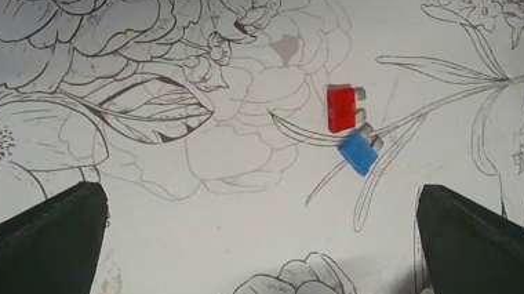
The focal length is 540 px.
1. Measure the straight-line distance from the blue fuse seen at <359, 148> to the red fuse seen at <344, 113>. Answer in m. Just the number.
0.019
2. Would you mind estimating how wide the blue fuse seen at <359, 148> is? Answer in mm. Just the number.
19
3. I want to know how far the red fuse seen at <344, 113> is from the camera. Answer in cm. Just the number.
24.1
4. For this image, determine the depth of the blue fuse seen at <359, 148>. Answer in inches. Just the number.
9.8
